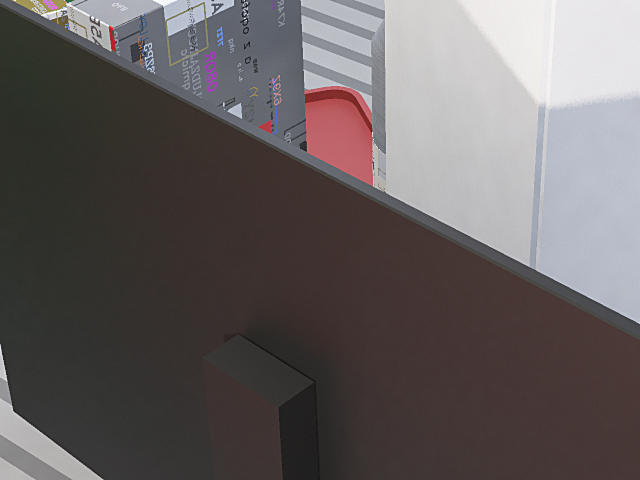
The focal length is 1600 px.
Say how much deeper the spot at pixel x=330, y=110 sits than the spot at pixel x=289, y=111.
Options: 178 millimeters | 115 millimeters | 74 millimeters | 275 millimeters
275 millimeters
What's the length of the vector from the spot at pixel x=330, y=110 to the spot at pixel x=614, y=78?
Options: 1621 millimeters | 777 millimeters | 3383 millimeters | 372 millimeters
777 millimeters
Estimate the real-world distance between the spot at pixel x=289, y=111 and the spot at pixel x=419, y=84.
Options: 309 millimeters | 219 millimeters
309 millimeters
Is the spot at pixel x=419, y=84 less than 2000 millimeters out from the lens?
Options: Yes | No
Yes
